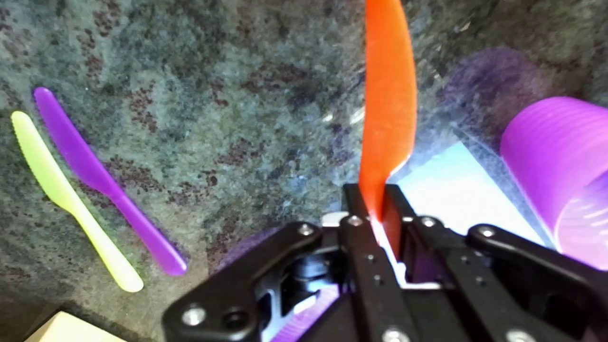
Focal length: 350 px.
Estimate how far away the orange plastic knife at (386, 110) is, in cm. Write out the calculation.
True size ~ 2.3 cm
Edges: (364, 110), (416, 112)
Size in the image = sqrt((416 - 364)**2 + (112 - 110)**2) = 52 px
Depth = focal length * true size / size in the image = 350 * 2.3 / 52 = 15.5 cm
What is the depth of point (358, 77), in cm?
21.4
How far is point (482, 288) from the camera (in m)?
0.086
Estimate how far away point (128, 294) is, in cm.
32.6
